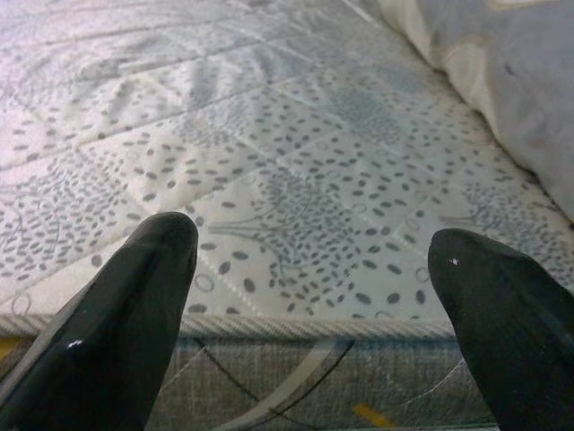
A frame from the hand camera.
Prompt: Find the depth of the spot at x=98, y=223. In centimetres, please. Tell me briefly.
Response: Measured from the camera, the spot at x=98, y=223 is 20.7cm away.

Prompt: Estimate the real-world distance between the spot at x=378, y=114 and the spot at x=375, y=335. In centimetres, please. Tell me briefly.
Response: From the spot at x=378, y=114 to the spot at x=375, y=335 it is 24.8cm.

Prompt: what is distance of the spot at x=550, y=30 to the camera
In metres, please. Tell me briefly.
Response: The depth of the spot at x=550, y=30 is 0.284m.

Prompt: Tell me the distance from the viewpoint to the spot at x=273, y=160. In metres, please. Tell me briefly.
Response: The camera sees the spot at x=273, y=160 at a depth of 0.273m.

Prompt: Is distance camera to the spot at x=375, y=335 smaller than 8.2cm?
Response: No

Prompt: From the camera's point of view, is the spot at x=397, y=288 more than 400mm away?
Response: No

